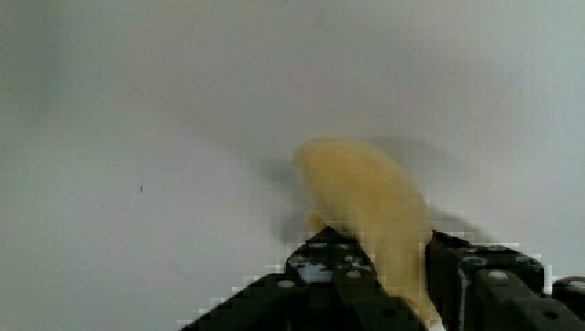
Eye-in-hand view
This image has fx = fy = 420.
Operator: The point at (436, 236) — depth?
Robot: The range from the camera to the point at (436, 236) is 156mm.
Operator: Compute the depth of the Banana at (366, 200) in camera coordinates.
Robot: In camera coordinates, the Banana at (366, 200) has a depth of 154mm.
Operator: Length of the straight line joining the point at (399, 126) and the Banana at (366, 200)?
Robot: The straight-line distance between the point at (399, 126) and the Banana at (366, 200) is 42mm.
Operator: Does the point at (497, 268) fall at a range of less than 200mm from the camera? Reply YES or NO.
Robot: YES
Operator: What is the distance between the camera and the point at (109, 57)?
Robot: The camera depth at the point at (109, 57) is 177mm.
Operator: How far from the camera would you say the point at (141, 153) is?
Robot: The estimated depth of the point at (141, 153) from the camera is 181mm.
